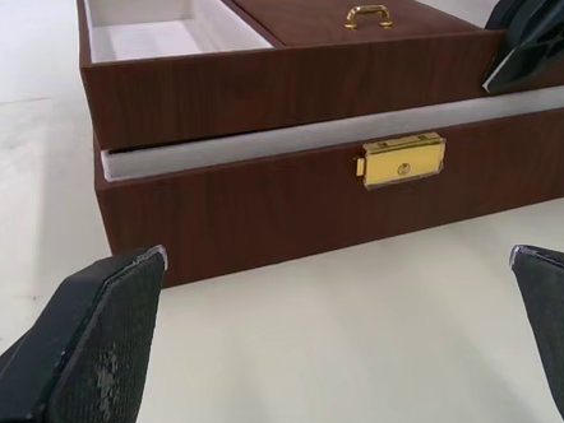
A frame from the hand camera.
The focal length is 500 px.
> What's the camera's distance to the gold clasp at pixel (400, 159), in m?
0.195
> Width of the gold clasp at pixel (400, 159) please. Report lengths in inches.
0.7
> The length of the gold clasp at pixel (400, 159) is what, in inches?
1.4
